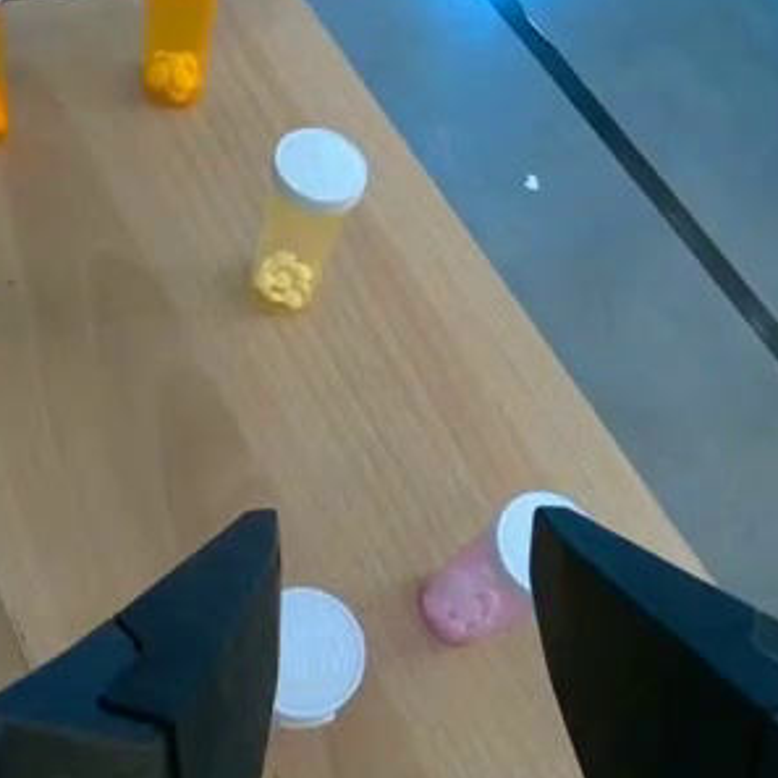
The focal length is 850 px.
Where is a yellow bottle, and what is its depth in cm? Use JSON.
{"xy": [302, 218], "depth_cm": 23.9}
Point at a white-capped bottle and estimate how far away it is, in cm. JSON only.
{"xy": [315, 650], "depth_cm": 17.2}
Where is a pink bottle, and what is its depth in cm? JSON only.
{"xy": [467, 603], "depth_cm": 23.7}
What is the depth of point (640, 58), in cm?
204.7
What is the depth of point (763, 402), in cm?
163.5
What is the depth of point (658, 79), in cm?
202.6
